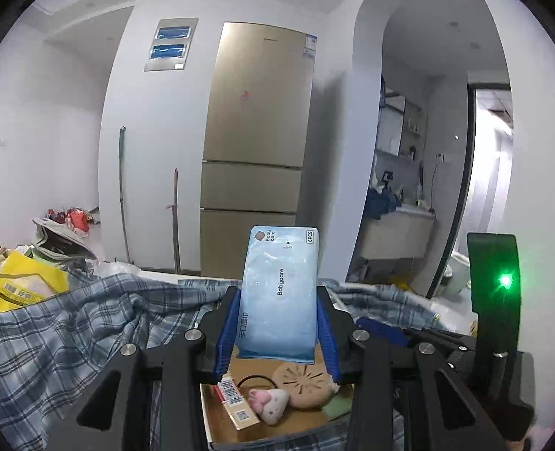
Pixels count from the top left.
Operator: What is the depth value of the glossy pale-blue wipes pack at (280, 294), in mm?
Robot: It's 106 millimeters away.
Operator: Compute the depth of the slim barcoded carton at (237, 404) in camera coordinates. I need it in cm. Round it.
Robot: That's 16 centimeters.
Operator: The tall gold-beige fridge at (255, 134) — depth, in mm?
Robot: Roughly 1059 millimeters from the viewpoint.
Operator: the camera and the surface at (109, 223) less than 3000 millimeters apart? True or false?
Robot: True
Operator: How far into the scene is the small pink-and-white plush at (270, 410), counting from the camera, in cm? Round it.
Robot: The camera is 18 centimeters from the small pink-and-white plush at (270, 410).
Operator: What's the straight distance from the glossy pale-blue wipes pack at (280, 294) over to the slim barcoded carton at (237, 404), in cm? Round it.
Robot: That's roughly 15 centimeters.
